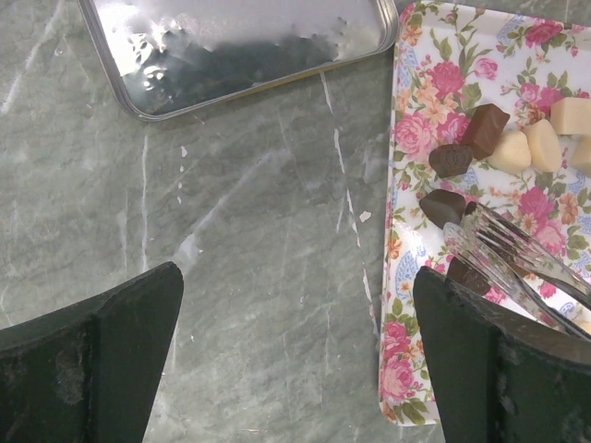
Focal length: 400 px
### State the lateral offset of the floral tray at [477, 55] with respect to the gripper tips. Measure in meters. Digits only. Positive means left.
-0.126

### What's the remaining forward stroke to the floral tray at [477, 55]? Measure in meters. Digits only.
0.201

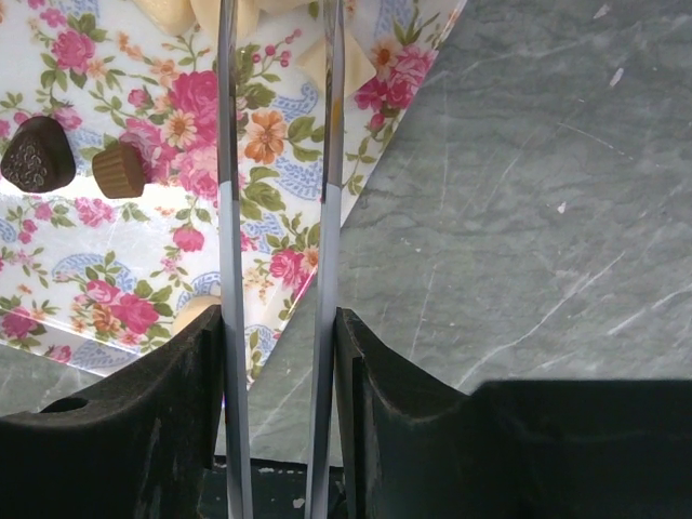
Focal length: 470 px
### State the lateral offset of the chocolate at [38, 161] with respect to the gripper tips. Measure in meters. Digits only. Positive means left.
0.111

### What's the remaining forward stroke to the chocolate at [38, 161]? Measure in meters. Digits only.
0.084

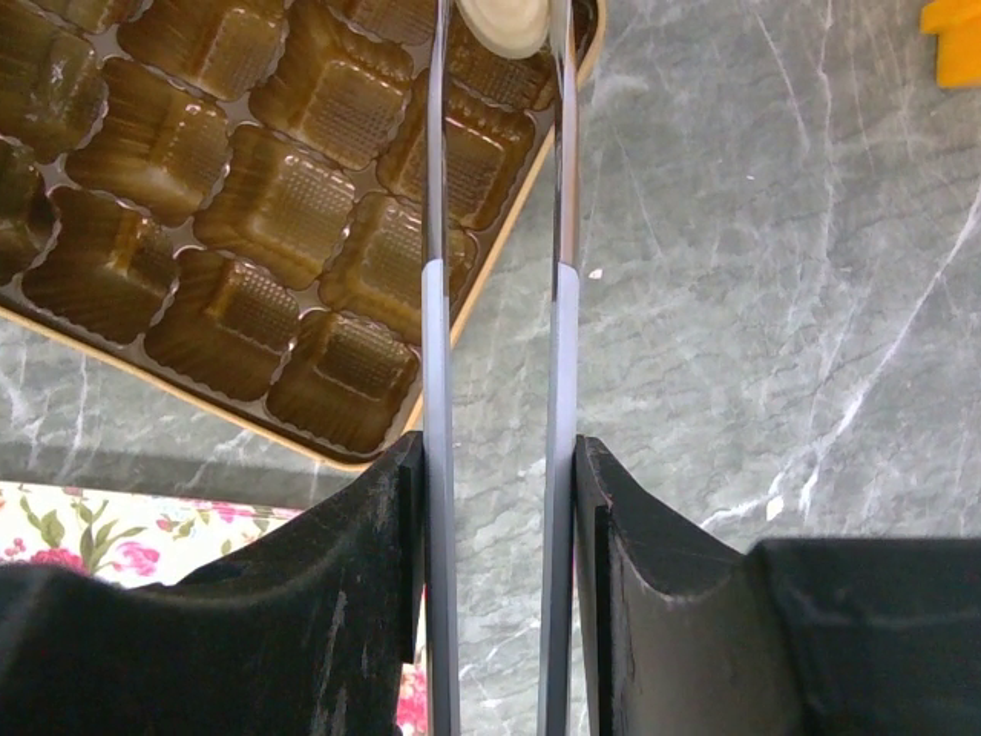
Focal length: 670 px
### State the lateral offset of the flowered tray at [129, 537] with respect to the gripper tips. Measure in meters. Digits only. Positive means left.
0.164

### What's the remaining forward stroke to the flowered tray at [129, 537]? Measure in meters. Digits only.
0.041

